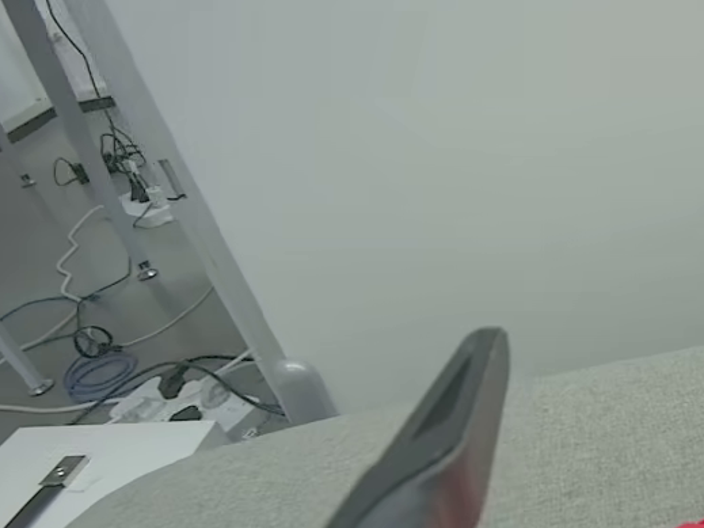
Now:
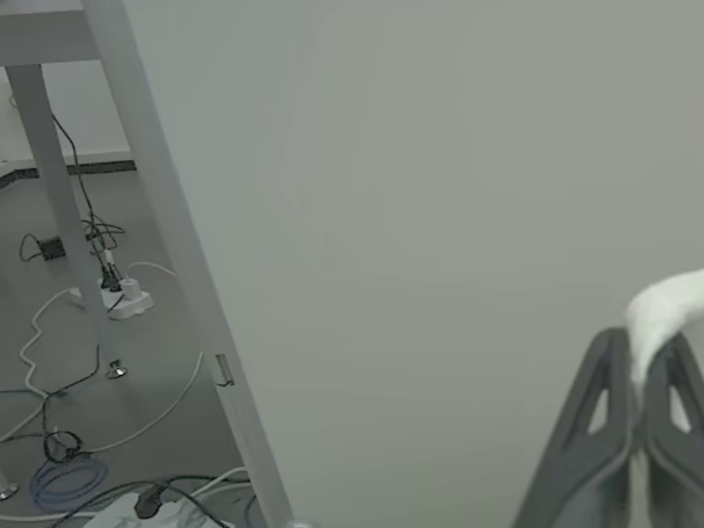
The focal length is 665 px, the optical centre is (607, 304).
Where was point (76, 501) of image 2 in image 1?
[107, 390]
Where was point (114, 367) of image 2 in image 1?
[144, 268]
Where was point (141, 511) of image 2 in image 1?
[165, 391]
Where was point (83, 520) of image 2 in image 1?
[111, 405]
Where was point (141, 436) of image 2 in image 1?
[170, 329]
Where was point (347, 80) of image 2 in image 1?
out of view
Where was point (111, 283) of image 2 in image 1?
[139, 194]
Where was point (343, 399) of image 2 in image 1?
[307, 206]
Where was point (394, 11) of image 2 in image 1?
out of view
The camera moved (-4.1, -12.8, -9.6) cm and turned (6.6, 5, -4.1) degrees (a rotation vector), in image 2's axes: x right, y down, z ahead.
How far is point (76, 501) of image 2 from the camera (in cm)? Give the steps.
Same point in image 1: (107, 390)
Lens distortion: too large to triangulate
Depth ≈ 104.4 cm
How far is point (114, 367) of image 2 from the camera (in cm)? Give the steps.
Same point in image 1: (144, 268)
Lens distortion: too large to triangulate
Depth ≈ 137.3 cm
